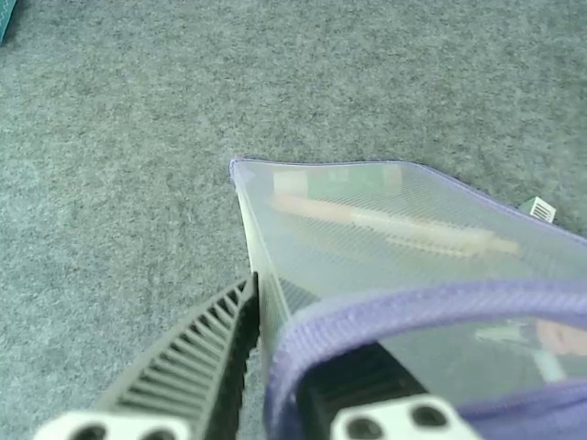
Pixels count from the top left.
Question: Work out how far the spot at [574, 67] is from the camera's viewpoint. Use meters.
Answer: 0.315

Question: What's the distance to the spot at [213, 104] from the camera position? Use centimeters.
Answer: 31.4

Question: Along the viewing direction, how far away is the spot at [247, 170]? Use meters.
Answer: 0.290

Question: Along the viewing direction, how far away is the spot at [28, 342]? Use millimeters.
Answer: 264

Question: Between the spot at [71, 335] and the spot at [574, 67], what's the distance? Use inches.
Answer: 16.0

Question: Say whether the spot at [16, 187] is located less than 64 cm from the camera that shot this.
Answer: yes

